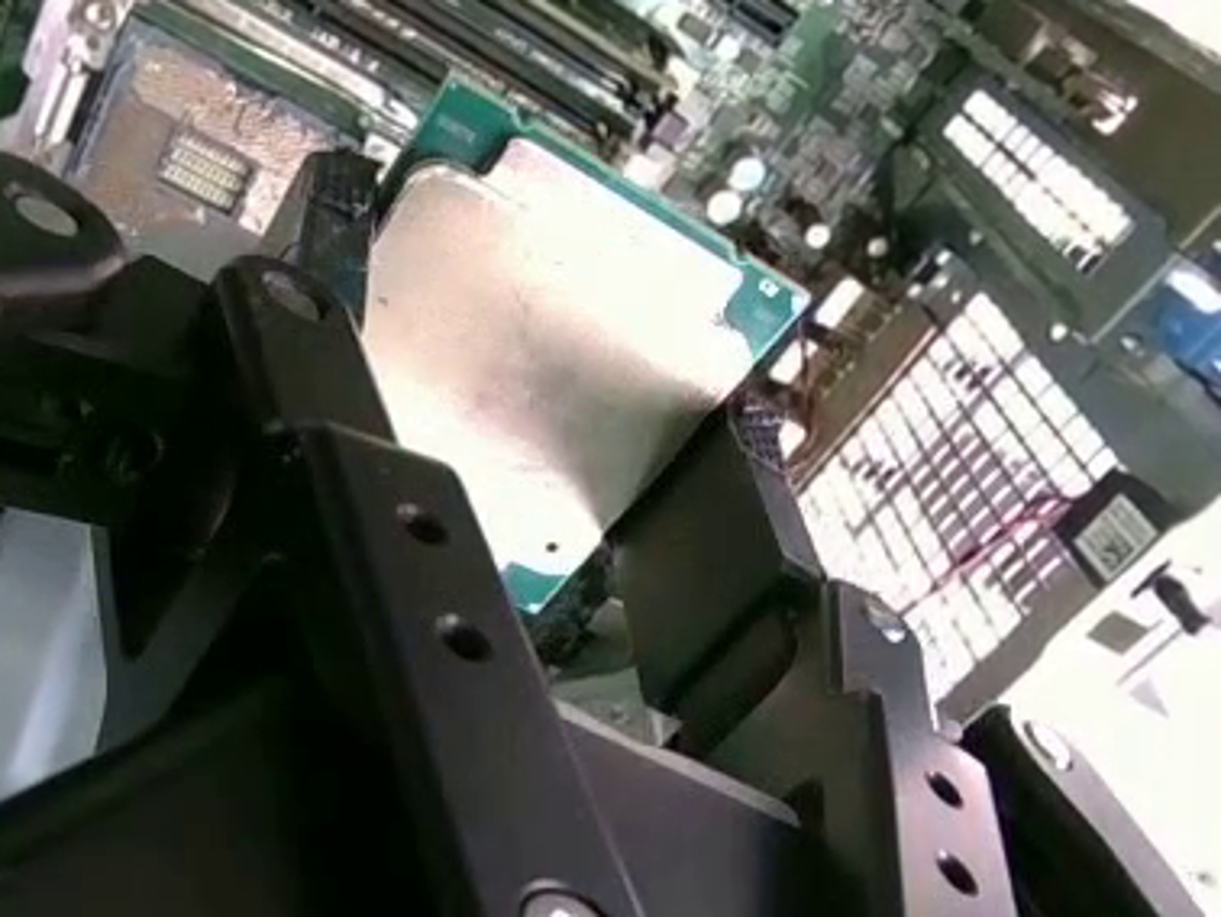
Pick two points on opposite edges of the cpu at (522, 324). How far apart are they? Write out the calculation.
Actual size ≈ 4.5 cm
Endpoints: (385, 202), (667, 454)
Size in the image = √((667 − 385)² + (454 − 202)²) = 378 px
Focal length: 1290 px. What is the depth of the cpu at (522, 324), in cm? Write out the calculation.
Distance from the camera = focal length × actual size / size in the image = 1290 × 4.5 / 378 = 15.4 cm
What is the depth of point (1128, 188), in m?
0.227
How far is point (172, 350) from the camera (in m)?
0.112
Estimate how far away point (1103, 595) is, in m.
0.204
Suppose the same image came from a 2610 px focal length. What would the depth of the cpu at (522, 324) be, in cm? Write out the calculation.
Distance from the camera = focal length × actual size / size in the image = 2610 × 4.5 / 378 = 31.1 cm
